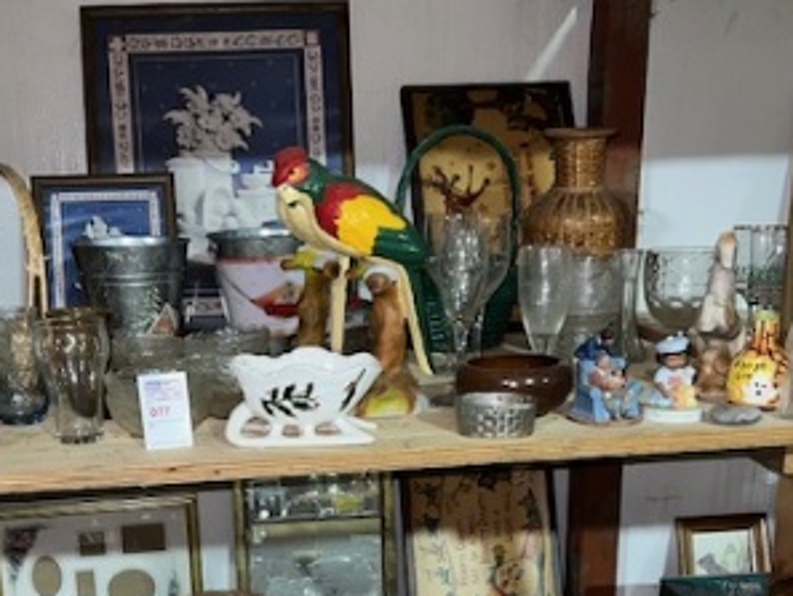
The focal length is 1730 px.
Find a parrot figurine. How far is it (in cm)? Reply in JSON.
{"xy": [351, 233], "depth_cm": 218.5}
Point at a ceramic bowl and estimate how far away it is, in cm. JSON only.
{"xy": [300, 391], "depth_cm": 213.1}
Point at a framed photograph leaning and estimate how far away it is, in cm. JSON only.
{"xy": [217, 100], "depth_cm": 267.5}
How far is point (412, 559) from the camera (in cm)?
292.2
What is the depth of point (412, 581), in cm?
292.6
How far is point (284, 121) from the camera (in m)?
2.692
